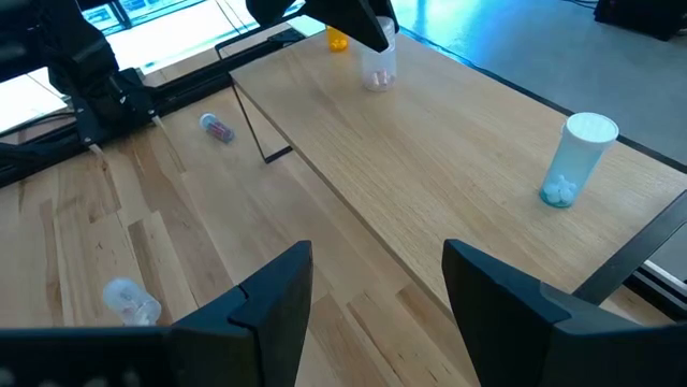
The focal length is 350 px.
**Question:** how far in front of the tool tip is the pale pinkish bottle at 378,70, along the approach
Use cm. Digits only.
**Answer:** 25.8

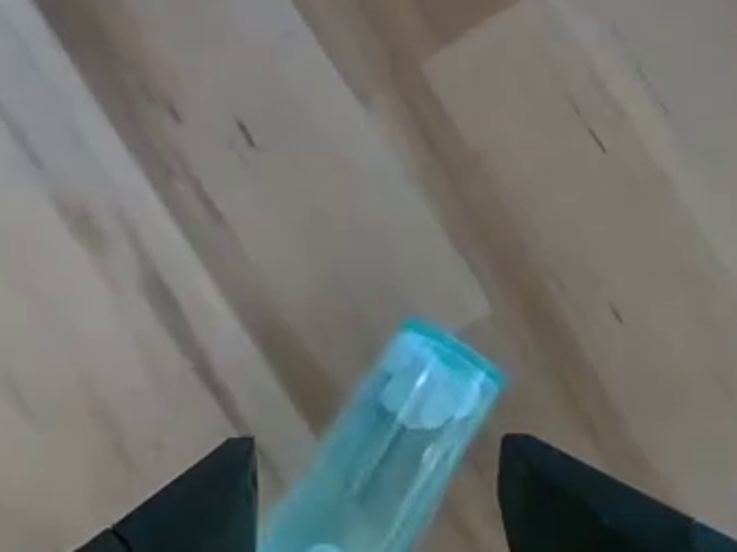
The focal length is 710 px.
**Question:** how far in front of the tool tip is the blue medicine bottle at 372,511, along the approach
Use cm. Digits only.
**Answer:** 1.2

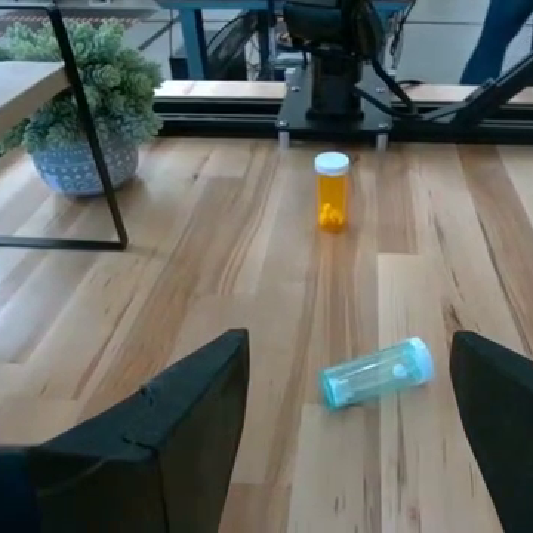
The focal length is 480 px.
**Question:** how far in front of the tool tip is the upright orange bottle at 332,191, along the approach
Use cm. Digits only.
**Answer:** 28.8

